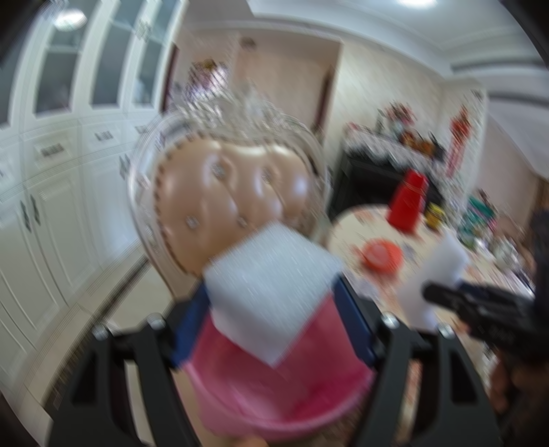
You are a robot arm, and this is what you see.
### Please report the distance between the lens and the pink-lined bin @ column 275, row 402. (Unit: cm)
28.4

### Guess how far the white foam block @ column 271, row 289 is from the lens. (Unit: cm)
9.2

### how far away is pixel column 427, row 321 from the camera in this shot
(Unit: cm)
14.9

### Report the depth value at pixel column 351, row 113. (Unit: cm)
239.3

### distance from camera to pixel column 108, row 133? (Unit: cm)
87.1

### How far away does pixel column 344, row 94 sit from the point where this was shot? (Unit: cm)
229.5

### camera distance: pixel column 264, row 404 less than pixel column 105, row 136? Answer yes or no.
Yes.

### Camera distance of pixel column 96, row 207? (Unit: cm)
92.8

